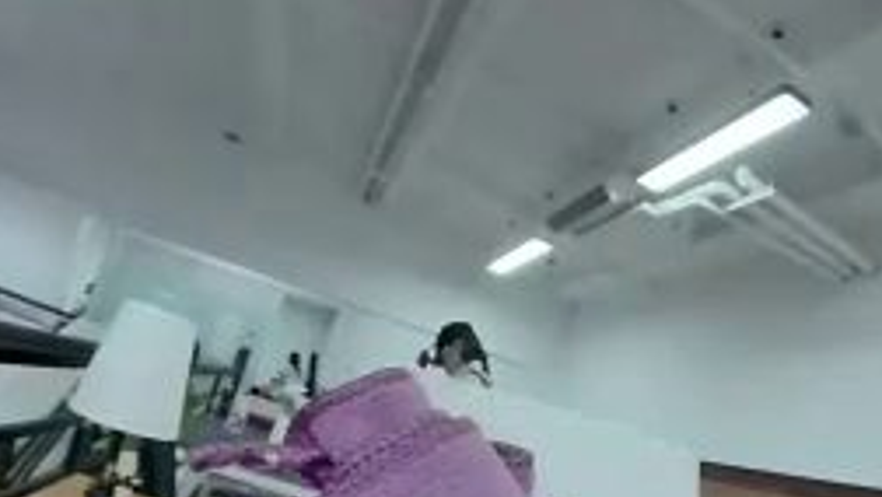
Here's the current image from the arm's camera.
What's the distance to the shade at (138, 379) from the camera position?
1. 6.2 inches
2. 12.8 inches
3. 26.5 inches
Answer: 3
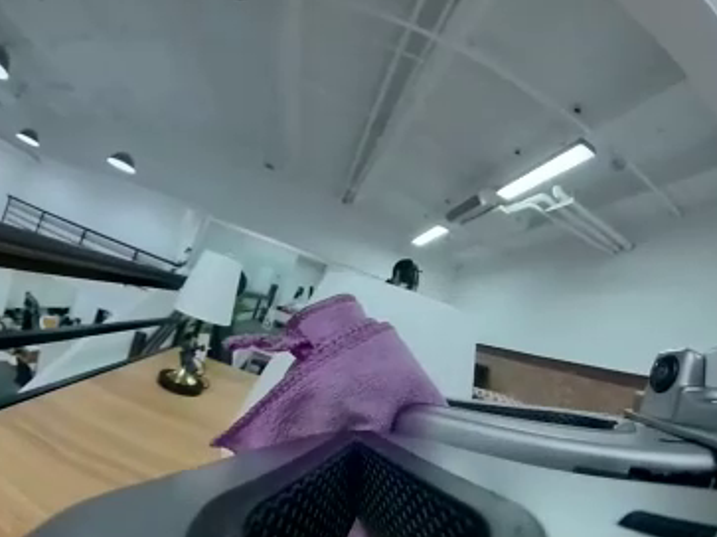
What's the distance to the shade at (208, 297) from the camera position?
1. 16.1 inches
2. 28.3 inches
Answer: 2
